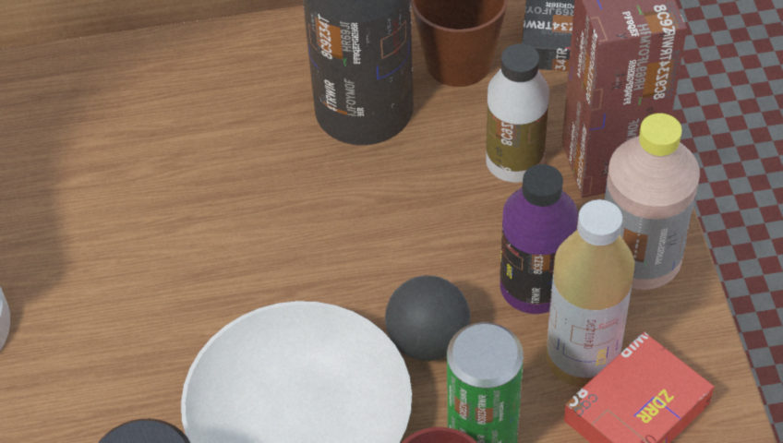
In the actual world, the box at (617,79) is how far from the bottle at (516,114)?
approx 10 centimetres
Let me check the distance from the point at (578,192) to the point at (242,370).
I'd say 33 centimetres.
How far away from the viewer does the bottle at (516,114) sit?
Somewhere near 128 centimetres.
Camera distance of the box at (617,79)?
Around 122 centimetres.
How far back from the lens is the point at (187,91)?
The depth is 142 centimetres.
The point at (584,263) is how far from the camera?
Close to 112 centimetres.
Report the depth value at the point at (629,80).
About 123 centimetres.
